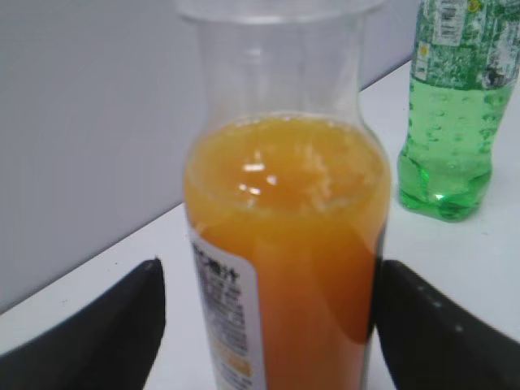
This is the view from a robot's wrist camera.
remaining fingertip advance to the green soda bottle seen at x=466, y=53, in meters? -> approx. 0.132m
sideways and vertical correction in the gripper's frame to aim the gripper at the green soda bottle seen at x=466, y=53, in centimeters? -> right by 10.9cm; up by 6.2cm
